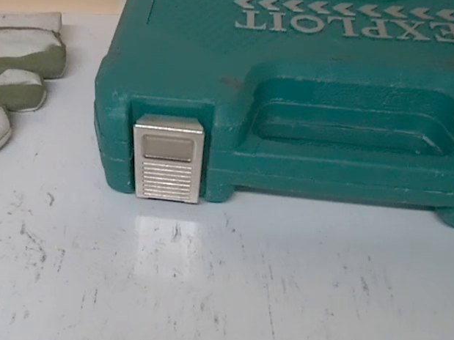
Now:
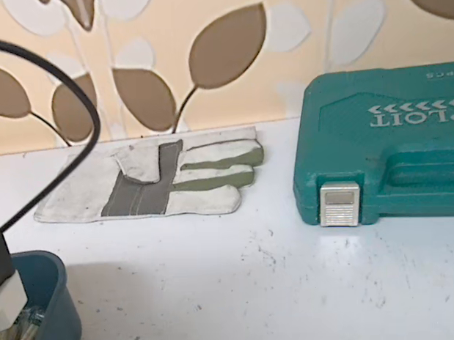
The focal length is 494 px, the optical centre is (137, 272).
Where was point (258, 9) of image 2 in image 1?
out of view
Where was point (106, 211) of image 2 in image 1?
out of view
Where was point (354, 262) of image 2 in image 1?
[184, 273]
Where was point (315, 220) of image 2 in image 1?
[127, 184]
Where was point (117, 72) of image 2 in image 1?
out of view
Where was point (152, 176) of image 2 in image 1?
out of view
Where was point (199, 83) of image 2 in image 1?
out of view
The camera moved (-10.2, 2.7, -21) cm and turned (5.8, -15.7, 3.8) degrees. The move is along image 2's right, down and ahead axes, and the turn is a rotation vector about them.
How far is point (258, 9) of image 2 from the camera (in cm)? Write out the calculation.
Same point in image 1: out of view, so can't triangulate
Depth ≈ 54.8 cm
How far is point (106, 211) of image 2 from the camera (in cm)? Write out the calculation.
Same point in image 1: out of view, so can't triangulate
Depth ≈ 55.3 cm
